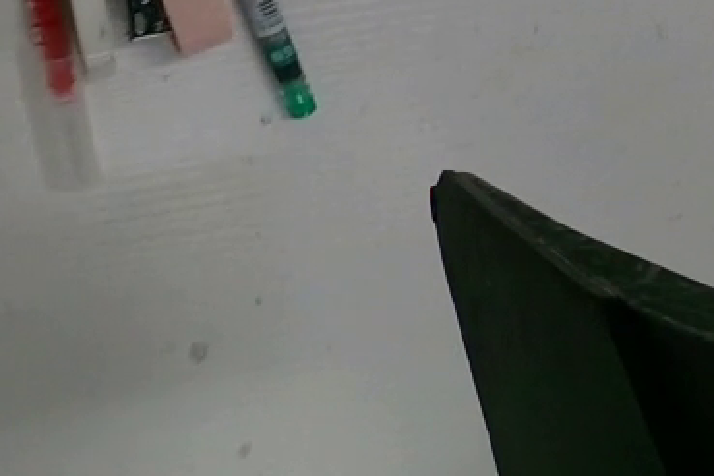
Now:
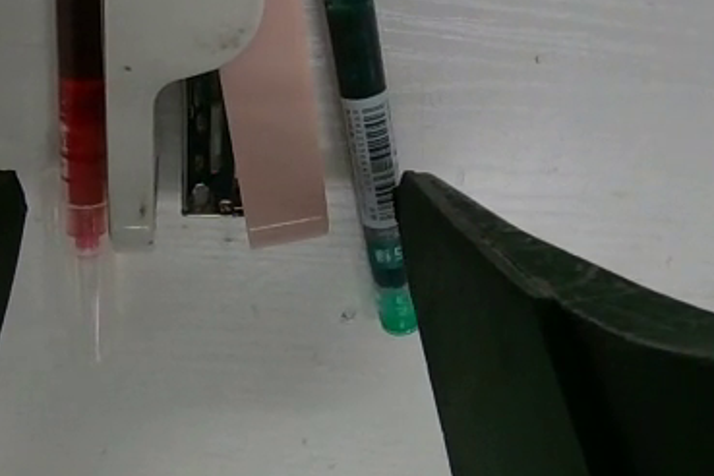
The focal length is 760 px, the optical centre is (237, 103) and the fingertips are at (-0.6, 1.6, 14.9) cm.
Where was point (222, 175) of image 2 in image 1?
[151, 3]
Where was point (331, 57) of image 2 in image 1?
out of view
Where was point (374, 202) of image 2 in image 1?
[261, 15]
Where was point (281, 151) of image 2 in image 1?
out of view
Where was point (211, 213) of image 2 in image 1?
[150, 34]
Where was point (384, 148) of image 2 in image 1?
out of view
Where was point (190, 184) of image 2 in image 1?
[131, 15]
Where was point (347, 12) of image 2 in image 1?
out of view
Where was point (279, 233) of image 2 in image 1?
[199, 34]
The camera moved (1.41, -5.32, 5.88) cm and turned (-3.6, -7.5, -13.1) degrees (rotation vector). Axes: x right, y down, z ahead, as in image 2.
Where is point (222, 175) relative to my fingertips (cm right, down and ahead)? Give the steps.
In image 1: (151, 3)
Lens distortion: small
Without the rotation = (151, 3) rotated by (3.6, 7.5, 13.1) degrees = (280, -51)
Disparity in y = -51 - 175 = -226 px
Pixels from centre = -51 - 103 = -154 px
Depth = (focal length * move down - pixels from centre * move ahead) / disparity = (760 * (-5.32) - (-154) * 5.88) / (-226) = (-4043.2 - (-905.52)) / (-226) = -3137.68 / (-226) = 13.9 cm
Right of the camera = (x - centre x) * depth / focal length = (222 - 237) * 13.9 / 760 = -0.3 cm
Down from the camera = (y - centre y) * depth / focal length = (175 - 103) * 13.9 / 760 = 1.3 cm
Offset = (right, down, depth) - fingertips = (-0.3, 1.3, 13.9) - (-0.6, 1.6, 14.9) = (0.3, -0.3, -1.0) cm
Between the fingers? maybe
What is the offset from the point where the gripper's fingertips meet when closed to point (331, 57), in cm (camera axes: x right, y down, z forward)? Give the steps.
In image 1: out of view, so can't triangulate
Estimated depth ~ 15.1 cm
Right of the camera = (x - centre x) * depth / focal length = (331 - 237) * 15.1 / 760 = 1.9 cm
Down from the camera = (y - centre y) * depth / focal length = (57 - 103) * 15.1 / 760 = -0.9 cm
Offset = (right, down, depth) - fingertips = (1.9, -0.9, 15.1) - (-0.6, 1.6, 14.9) = (2.5, -2.5, 0.2) cm
Between the fingers? no
